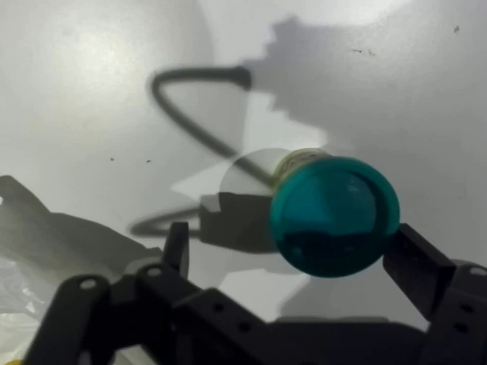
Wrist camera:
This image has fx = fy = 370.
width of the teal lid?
5cm.
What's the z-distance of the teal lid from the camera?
15cm.
